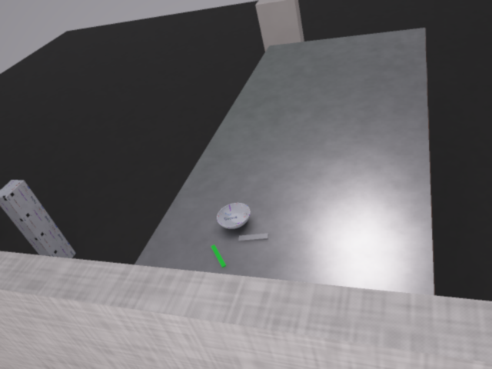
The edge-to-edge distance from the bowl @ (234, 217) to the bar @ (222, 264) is 5.0 cm.
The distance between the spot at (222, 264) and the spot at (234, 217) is 15.7 cm.
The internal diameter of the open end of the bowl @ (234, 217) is 8.5 cm.
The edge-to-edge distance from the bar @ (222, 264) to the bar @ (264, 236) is 5.5 cm.
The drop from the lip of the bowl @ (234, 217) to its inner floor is 2.2 cm.
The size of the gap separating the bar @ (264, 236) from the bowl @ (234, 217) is 2.2 cm.
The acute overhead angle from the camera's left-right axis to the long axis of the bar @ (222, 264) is 66 deg.
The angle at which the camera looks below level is 37 deg.
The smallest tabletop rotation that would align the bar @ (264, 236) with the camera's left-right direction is 6 deg.
